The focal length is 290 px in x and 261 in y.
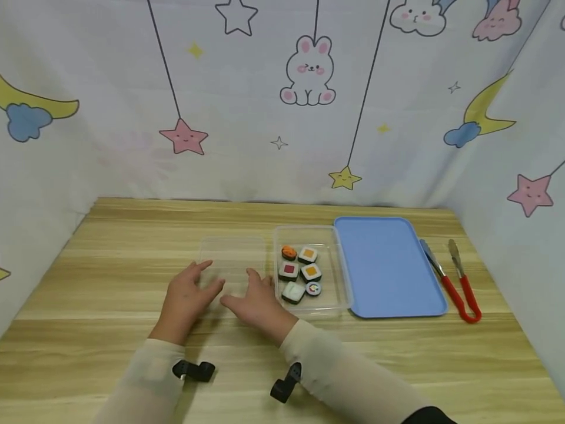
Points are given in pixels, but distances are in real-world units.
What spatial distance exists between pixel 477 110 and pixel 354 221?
0.403m

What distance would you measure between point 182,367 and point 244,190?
1.543ft

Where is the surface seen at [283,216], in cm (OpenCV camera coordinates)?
(0.5, 1.2, 77.5)

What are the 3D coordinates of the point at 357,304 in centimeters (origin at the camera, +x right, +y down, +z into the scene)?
(15.9, 21.5, 59.3)

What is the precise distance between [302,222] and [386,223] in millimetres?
229

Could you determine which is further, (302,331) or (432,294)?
(432,294)

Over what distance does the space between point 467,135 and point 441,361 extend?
554mm

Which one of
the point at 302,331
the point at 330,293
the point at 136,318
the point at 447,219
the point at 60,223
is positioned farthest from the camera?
the point at 447,219

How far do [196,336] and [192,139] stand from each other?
1.516ft

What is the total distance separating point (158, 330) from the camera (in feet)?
1.595

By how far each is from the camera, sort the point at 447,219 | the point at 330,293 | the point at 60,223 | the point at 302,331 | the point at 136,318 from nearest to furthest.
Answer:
the point at 302,331 → the point at 136,318 → the point at 330,293 → the point at 60,223 → the point at 447,219

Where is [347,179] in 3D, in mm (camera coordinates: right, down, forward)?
(174, -98, 760)

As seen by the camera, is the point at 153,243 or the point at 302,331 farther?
the point at 153,243

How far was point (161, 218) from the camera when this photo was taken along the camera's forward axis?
74.4 cm

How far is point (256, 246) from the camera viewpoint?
0.687 m

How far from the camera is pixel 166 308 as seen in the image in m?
0.515

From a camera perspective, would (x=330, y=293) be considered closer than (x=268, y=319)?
No

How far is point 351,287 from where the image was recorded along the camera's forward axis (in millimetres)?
615

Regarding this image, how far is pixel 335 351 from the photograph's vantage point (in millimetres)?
422

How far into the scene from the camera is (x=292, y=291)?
23.45 inches

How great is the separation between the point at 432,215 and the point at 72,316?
0.882 meters

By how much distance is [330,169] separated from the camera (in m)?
0.742

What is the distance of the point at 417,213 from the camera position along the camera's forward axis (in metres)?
0.813
